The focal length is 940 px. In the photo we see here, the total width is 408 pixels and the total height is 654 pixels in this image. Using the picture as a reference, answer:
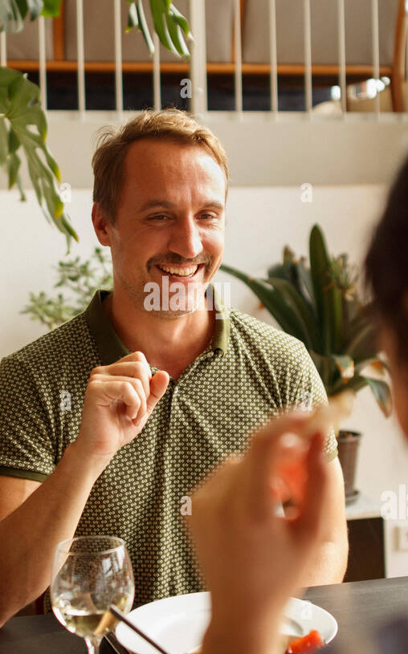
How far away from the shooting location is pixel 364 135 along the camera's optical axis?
3710mm

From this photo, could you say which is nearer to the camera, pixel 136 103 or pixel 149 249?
pixel 149 249

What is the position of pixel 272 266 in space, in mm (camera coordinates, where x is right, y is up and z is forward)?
(248, 221, 3411)

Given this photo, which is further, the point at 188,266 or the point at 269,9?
the point at 269,9

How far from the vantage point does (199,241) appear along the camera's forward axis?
68.6 inches

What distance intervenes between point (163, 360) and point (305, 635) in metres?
0.72

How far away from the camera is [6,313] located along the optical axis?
125 inches

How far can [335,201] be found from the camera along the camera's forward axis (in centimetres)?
361

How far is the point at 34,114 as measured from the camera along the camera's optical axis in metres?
2.26

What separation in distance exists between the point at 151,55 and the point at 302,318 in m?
1.31

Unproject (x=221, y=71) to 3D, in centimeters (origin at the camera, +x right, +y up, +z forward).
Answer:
(7, 105, 387)

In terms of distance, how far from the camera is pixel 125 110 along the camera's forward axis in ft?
12.5

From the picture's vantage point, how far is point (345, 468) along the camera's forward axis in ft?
10.0

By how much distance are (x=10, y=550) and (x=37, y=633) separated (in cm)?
15

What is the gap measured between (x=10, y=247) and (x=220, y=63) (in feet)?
4.10

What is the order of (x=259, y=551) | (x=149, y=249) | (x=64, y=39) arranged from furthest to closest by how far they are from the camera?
(x=64, y=39)
(x=149, y=249)
(x=259, y=551)

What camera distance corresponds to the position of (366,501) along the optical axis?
3.18m

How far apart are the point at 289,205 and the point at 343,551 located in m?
2.14

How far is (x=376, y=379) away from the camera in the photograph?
3.17m

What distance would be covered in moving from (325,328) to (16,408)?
1699 millimetres

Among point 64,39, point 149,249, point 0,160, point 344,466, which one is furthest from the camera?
point 64,39

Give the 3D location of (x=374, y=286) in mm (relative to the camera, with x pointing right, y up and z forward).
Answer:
(102, 24, 565)

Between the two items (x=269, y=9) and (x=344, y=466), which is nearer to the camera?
(x=344, y=466)
